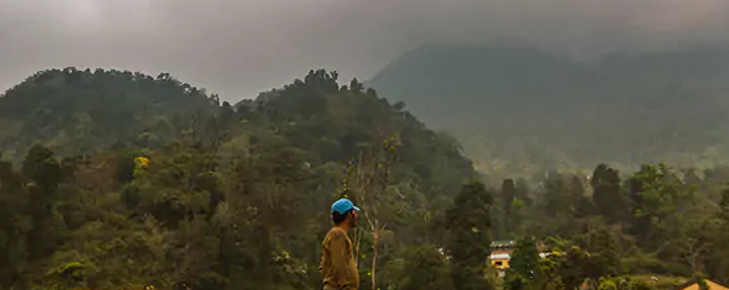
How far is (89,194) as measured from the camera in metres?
38.7

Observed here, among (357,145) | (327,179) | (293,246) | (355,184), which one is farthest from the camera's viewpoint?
(357,145)

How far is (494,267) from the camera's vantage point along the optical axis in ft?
136

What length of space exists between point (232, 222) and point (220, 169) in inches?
377

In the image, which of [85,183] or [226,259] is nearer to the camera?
[226,259]

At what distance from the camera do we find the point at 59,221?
35.4 meters

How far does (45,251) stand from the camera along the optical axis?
34.2m

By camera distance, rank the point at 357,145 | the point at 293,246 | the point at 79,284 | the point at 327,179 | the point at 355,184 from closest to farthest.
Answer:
the point at 355,184 < the point at 79,284 < the point at 293,246 < the point at 327,179 < the point at 357,145

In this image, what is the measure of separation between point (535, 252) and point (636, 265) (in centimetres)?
1753

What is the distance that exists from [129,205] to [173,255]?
335 inches

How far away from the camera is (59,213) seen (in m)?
36.0

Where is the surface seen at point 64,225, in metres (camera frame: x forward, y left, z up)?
(35.71, 15.08, -4.03)

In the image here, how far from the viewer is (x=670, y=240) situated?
46860mm

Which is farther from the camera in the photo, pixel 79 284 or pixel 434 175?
pixel 434 175

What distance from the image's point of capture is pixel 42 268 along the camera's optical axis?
3257cm

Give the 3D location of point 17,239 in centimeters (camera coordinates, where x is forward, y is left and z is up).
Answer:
(3320, 1626, -443)

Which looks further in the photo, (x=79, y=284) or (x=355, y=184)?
(x=79, y=284)

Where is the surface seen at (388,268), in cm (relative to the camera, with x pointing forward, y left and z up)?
(3551, -112, -606)

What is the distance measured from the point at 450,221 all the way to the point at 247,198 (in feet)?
35.7

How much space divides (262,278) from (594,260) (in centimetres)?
1470

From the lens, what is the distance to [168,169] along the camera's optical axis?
38586 mm

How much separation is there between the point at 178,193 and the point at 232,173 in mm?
3663

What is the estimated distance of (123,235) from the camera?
33.5 metres
